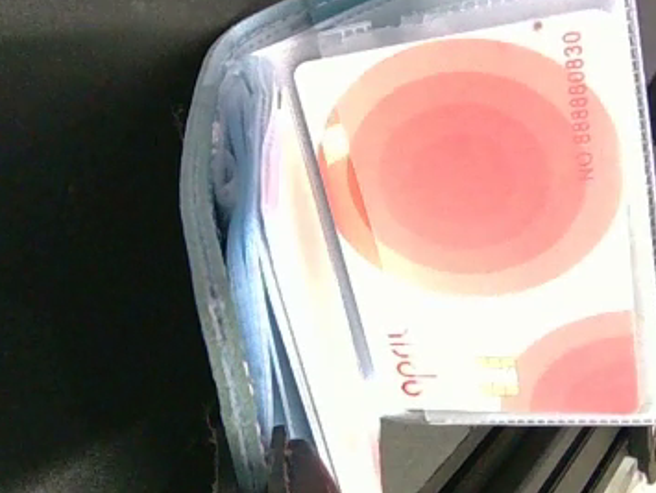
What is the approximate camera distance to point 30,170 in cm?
10.5

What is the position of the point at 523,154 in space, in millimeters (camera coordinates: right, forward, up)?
(32, 125, 16)

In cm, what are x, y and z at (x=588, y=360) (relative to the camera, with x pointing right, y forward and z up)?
(4.7, 13.8, -2.1)

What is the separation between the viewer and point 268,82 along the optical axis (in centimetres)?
12.5

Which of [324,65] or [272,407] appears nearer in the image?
[272,407]

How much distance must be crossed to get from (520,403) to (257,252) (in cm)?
7.2

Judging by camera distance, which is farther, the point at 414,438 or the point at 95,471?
the point at 414,438

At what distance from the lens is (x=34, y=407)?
0.110 meters

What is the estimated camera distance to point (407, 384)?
152 millimetres

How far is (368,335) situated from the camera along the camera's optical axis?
14.9 centimetres

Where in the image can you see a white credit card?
(468, 202)

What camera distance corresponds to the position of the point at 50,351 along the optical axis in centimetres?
11.2

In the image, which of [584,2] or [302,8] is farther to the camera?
[302,8]

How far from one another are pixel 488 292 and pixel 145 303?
63mm

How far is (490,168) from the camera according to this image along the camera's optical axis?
0.421 feet

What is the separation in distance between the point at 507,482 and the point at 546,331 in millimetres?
147

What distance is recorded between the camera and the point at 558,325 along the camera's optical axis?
0.137m

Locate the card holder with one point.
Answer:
[215,239]

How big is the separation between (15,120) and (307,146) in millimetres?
53
